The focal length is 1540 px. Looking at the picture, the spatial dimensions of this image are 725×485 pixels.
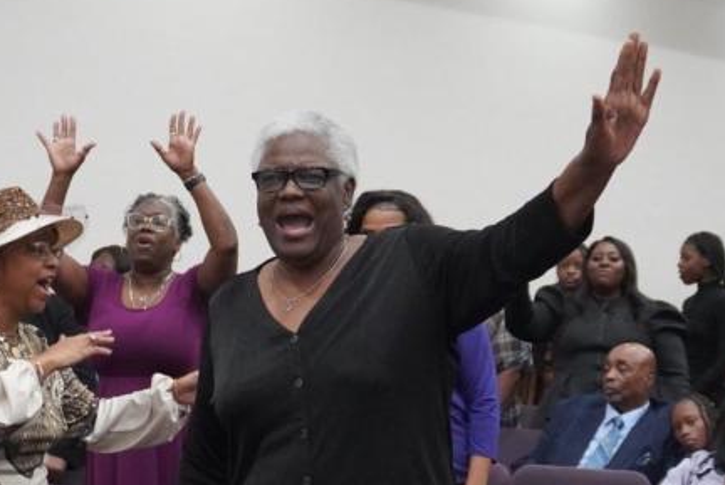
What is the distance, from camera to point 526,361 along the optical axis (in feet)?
20.5

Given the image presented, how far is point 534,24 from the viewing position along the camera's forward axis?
895 cm

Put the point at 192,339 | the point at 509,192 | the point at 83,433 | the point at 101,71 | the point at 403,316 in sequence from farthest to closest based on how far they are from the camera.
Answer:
the point at 509,192 > the point at 101,71 > the point at 192,339 > the point at 83,433 > the point at 403,316

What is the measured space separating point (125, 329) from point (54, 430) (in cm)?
124

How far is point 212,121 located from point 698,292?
237 cm

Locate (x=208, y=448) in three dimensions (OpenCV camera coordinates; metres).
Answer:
(-0.25, 0.34, 2.52)

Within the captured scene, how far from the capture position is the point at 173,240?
14.7 ft

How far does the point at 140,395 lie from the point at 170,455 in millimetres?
1428

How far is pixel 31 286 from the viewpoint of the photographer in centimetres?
311

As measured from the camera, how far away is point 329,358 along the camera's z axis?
2.22 m

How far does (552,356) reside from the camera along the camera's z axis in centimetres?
612

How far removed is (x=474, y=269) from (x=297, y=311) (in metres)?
0.30

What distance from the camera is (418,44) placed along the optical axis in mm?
8256

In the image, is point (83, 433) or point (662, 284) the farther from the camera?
point (662, 284)

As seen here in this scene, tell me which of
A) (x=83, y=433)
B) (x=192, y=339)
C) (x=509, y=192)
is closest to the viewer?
(x=83, y=433)

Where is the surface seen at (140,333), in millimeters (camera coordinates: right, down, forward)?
(-614, 251, 4253)

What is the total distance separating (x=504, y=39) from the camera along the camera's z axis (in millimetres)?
8769

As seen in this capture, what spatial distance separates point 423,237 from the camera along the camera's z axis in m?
2.28

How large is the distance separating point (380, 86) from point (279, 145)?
581cm

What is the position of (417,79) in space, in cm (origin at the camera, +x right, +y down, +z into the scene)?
(29, -86, 824)

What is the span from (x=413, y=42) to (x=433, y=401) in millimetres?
6106

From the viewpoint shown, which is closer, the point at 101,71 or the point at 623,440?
the point at 623,440

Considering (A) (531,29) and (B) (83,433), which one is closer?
(B) (83,433)
